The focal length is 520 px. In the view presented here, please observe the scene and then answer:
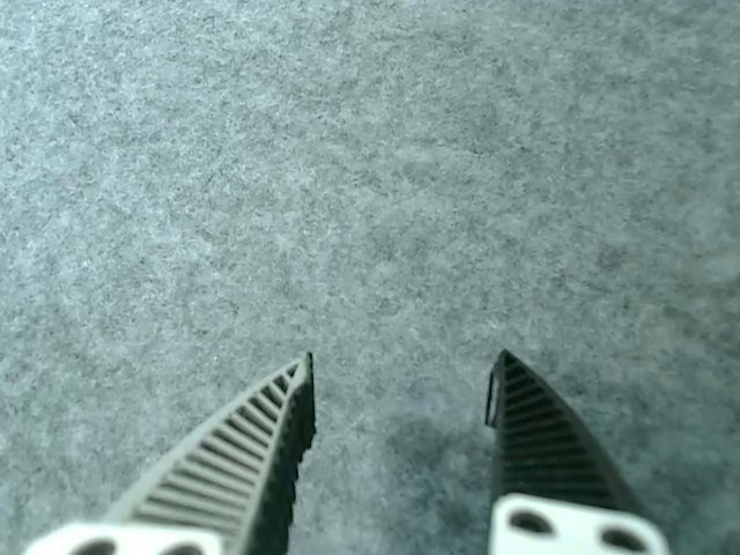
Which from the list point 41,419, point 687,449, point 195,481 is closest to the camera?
point 195,481

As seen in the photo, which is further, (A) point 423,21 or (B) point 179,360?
(A) point 423,21

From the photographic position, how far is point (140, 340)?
0.180 metres

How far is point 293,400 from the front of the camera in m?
0.107

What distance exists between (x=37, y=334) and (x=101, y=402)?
38 mm

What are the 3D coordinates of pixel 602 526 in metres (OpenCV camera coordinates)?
(0.033, 0.035, 0.074)

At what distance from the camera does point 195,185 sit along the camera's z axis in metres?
0.201

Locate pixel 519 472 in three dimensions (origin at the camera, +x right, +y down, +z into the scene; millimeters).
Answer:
(27, 34, 92)

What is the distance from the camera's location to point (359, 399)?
6.36 inches

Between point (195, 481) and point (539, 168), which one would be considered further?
point (539, 168)

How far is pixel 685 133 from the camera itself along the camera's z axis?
0.179m

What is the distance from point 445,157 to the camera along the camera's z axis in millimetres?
189

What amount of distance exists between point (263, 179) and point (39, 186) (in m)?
0.094

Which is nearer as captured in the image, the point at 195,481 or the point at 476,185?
the point at 195,481

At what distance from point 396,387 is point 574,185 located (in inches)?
3.59

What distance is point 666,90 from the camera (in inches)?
7.32

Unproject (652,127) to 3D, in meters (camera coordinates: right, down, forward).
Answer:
(0.098, -0.053, 0.181)

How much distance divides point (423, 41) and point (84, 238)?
6.05 inches

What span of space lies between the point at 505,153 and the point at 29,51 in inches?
8.86

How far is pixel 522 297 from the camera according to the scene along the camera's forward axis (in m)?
0.166

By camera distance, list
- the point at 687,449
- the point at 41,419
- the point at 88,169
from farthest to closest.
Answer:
the point at 88,169, the point at 41,419, the point at 687,449

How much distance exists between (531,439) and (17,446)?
0.542 feet

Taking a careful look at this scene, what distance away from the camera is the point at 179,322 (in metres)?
0.180
